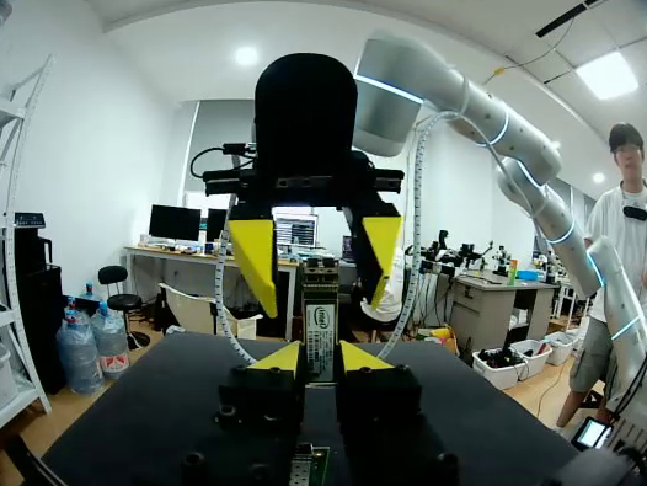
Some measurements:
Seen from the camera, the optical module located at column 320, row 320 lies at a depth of 0.4 feet.
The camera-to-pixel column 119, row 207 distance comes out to 6.4 feet.
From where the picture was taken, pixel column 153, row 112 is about 7.3 feet away.
